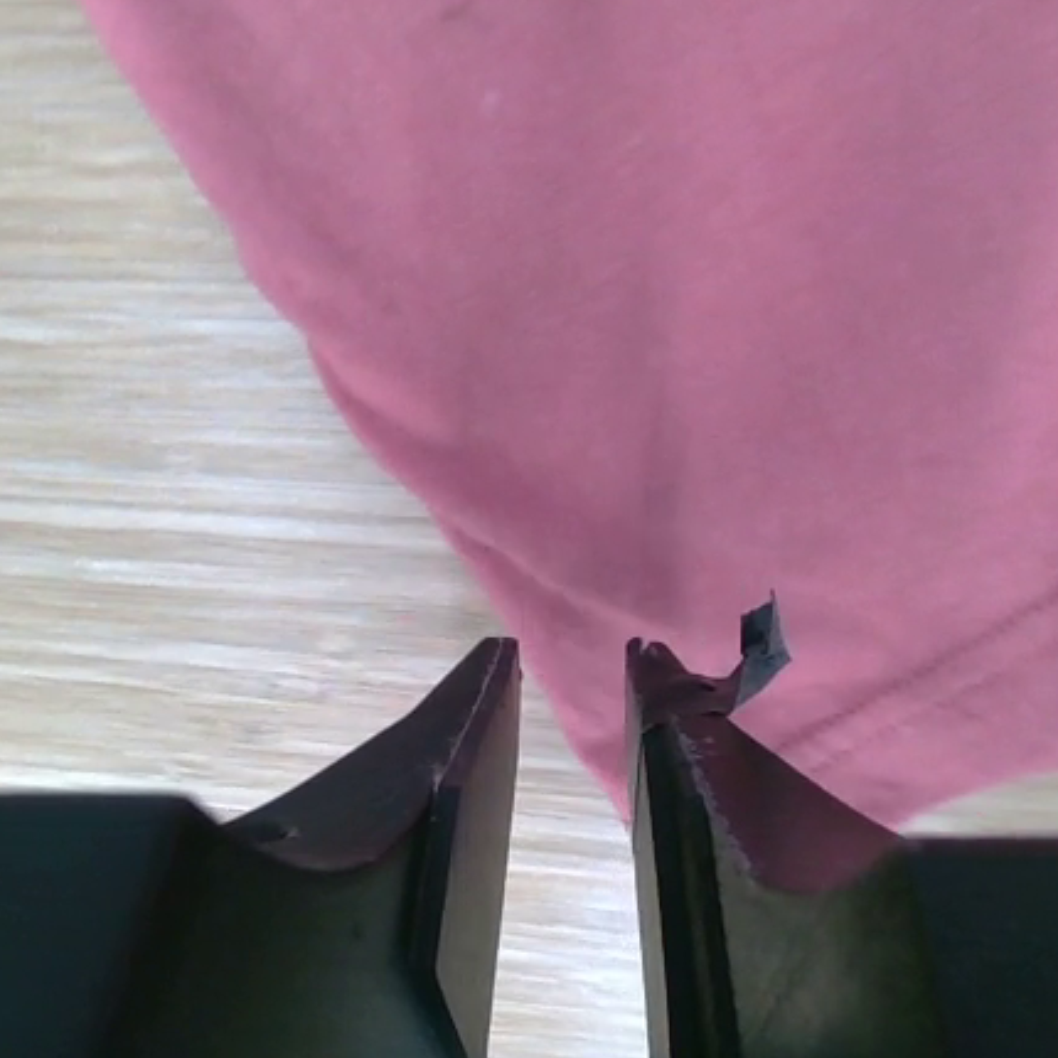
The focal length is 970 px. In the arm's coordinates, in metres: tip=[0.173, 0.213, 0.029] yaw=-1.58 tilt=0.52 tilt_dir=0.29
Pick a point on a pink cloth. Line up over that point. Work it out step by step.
Pink cloth: at (918, 303)
Going straight down, the gripper lands at: (591, 614)
Error right in the picture ≈ 0.049 m
Error up in the picture ≈ 0.054 m
Picture right, in the arm's axes = (cos(yaw), sin(yaw)) = (cos(-1.58), sin(-1.58)) = (-0.009, -1.000)
Picture up, in the arm's axes = (-sin(yaw), cos(yaw)) = (1.000, -0.009)
Move = error right × picture right + error up × picture up = 0.049 × (-0.009, -1.000) + 0.054 × (1.000, -0.009) = (0.054, -0.049) m
Goal = tip + move = (0.173, 0.213) + (0.054, -0.049) = (0.227, 0.164) m
Distance to move = √(0.054² + (-0.049)²) = 0.073 m
Already lined up (within 0.02 m)? 0.073 ≥ 0.02, so no
